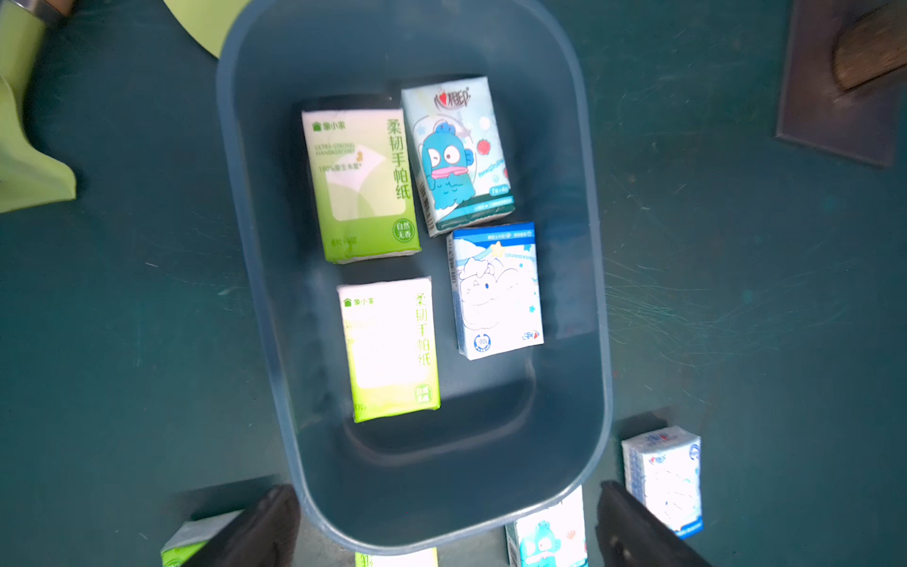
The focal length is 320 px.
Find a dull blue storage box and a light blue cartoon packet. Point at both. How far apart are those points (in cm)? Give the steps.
Dull blue storage box: at (404, 483), depth ≈ 20.1 cm
Light blue cartoon packet: at (449, 111), depth ≈ 17.3 cm
Difference across the image ≈ 20.6 cm
Depth difference = 20.1 - 17.3 = 2.8 cm
Straight-line distance = sqrt(difference across the image^2 + depth difference^2) = sqrt(20.6^2 + 2.8^2) = 20.8 cm
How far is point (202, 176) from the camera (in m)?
0.177
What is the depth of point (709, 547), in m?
0.280
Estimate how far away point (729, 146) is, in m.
0.255
